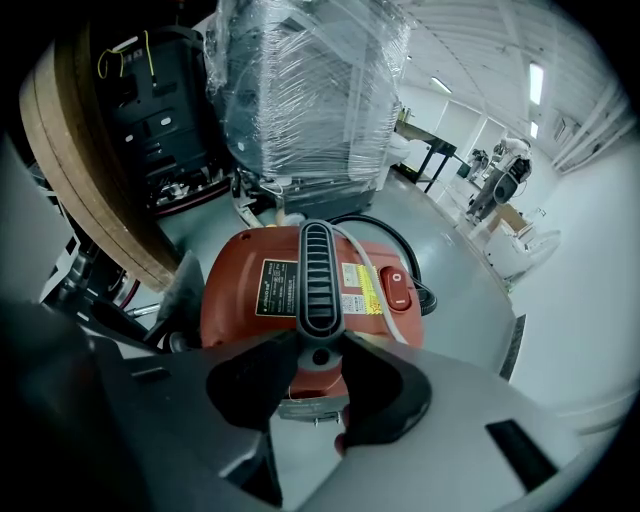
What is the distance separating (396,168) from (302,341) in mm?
1994

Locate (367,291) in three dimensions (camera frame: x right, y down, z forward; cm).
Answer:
(4.6, 3.3, 14.1)

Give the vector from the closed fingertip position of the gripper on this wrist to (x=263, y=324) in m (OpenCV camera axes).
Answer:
(-0.040, 0.003, 0.011)

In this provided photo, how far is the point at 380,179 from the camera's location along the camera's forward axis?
3.302 ft

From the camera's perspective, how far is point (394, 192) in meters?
1.157

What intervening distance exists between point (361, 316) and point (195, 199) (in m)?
1.076

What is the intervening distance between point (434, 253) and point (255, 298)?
104.0 cm

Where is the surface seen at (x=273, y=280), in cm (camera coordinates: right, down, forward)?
(-4.2, 2.1, 13.3)

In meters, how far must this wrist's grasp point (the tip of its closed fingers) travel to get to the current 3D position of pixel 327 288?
0.033

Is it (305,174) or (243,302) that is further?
(305,174)

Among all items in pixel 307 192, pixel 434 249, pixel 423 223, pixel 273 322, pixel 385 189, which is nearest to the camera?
pixel 273 322

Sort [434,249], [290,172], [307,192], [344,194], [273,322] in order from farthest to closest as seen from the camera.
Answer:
[434,249] → [344,194] → [307,192] → [290,172] → [273,322]

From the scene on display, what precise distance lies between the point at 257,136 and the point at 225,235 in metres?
0.494

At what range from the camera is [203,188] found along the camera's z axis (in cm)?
73.4

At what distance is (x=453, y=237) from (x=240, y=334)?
1.445 metres

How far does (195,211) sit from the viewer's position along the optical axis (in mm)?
752

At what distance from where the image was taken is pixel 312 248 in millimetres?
123

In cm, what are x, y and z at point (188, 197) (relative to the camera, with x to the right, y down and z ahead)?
(-78.2, -36.0, 70.0)

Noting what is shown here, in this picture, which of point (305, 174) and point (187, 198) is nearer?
point (305, 174)

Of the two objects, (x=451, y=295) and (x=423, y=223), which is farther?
(x=423, y=223)

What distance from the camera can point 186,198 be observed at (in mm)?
695

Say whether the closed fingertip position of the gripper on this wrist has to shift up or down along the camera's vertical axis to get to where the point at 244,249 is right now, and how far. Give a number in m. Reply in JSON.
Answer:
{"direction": "up", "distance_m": 0.061}

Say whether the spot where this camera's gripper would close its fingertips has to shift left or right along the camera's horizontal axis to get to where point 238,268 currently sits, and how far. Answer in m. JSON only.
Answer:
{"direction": "left", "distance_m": 0.070}

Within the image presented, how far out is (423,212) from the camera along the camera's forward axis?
106.9 centimetres

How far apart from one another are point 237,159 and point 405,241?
933 millimetres

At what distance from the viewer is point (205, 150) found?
62.5cm

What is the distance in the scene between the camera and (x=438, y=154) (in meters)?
1.141
